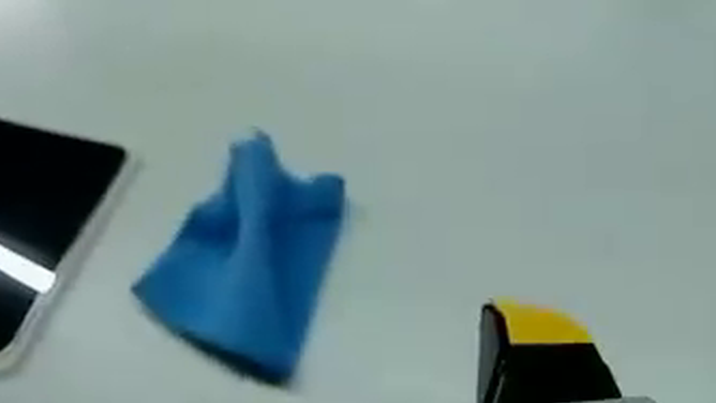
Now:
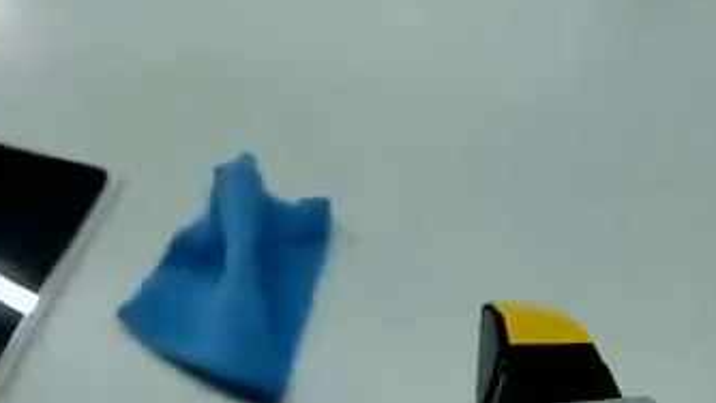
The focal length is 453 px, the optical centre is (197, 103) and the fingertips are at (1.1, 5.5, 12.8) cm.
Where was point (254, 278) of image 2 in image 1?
[266, 253]
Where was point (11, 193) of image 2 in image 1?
[32, 173]
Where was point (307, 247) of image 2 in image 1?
[320, 223]
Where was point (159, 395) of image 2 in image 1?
[170, 372]
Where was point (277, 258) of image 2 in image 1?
[289, 233]
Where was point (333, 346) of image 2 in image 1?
[344, 324]
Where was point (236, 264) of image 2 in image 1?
[249, 240]
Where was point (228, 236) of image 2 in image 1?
[242, 212]
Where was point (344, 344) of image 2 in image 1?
[354, 323]
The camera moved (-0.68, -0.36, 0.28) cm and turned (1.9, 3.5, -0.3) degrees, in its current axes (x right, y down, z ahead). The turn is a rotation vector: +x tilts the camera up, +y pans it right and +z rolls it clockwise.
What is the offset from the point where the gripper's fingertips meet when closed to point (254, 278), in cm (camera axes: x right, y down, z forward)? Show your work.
In image 1: (266, 253)
Lens distortion: small
With the camera's turn undone = (266, 253) rotated by (-1.9, -3.5, 0.3) degrees = (238, 269)
Shift in x = 238 - 254 = -16 px
Pixels from centre = 238 - 197 = 41 px
Depth = (focal length * move right - pixels from centre * move ahead) / shift = (453 * (-0.68) - 41 * 0.28) / (-16) = (-308.04 - 11.48) / (-16) = -319.52 / (-16) = 20.0 cm
Right of the camera ~ 2.7 cm
Down from the camera ~ 8.2 cm
From the fingertips = (right, down, depth) - fingertips = (2.7, 8.2, 20.0) - (1.1, 5.5, 12.8) = (1.6, 2.7, 7.2) cm
Between the fingers? no
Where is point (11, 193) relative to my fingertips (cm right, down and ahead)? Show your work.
In image 1: (32, 173)
Lens distortion: too large to triangulate
Depth by eye ~ 28.1 cm
Right of the camera ~ -12.4 cm
Down from the camera ~ 6.0 cm
From the fingertips = (right, down, depth) - fingertips = (-12.4, 6.0, 28.1) - (1.1, 5.5, 12.8) = (-13.5, 0.5, 15.3) cm
Between the fingers? no
